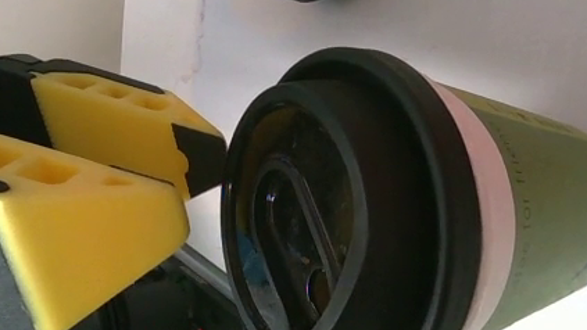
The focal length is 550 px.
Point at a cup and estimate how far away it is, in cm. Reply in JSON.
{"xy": [408, 215], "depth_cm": 10.3}
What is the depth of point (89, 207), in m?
0.114
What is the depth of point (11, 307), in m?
0.114
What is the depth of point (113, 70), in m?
0.680
